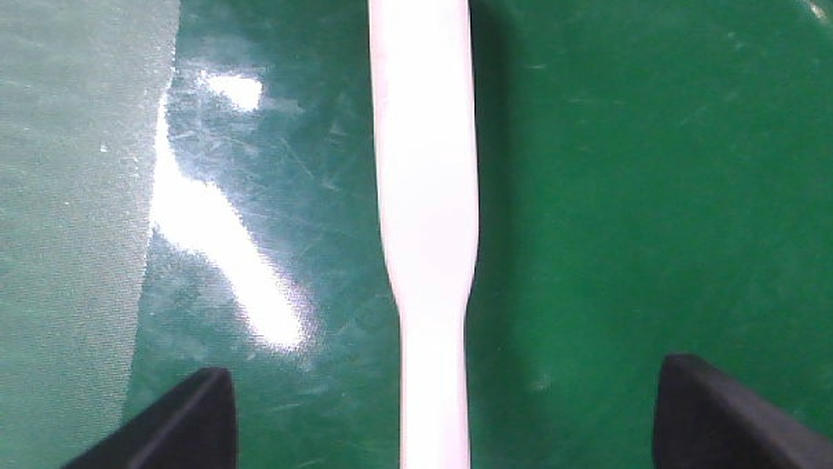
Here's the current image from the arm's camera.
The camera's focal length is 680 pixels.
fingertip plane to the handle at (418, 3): 7.1 inches
